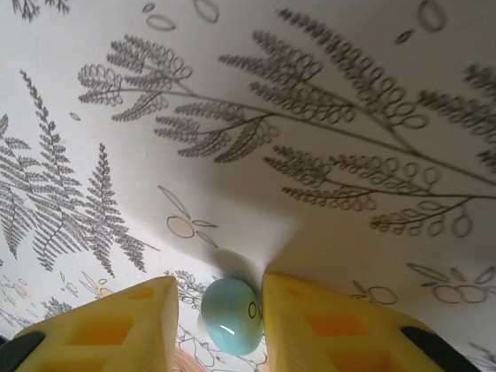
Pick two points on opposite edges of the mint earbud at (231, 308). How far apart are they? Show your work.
Real span ≈ 2.2 cm
Opposite edges: (231, 277), (231, 353)
Apparent span = 353 − 277 = 76 px
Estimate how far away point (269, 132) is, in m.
0.068
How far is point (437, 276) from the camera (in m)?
0.068
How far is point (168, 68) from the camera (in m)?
0.070
